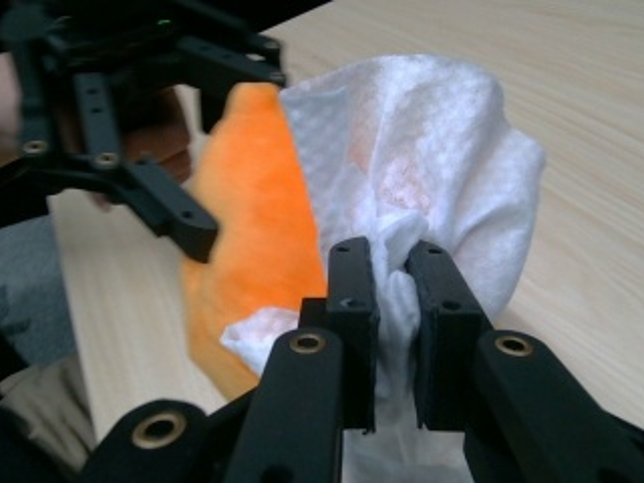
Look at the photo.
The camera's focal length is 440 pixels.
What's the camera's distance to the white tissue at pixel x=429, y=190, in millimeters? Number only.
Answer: 104
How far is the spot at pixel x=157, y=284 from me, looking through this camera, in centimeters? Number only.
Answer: 28.7
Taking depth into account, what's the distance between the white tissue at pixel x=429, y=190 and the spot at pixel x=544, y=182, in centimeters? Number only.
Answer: 20.5
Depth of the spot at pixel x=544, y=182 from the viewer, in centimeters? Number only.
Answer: 27.1
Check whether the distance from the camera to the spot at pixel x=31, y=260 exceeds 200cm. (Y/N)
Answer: N
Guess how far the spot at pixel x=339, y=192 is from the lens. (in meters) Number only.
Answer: 0.106
